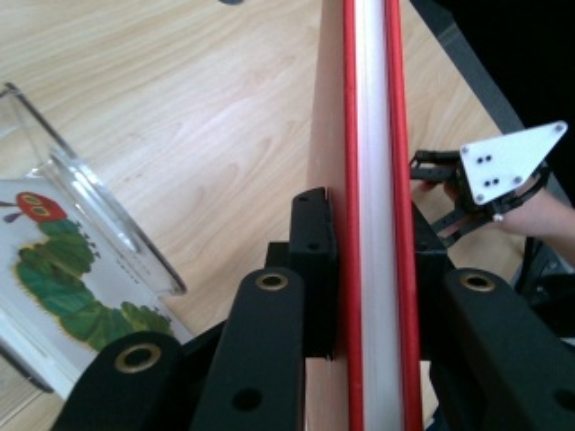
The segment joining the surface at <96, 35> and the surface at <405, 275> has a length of 398 mm.
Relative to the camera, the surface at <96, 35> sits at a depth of 368 mm.
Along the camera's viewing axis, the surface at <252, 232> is 388 mm out.
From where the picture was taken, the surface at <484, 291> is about 70 mm away.
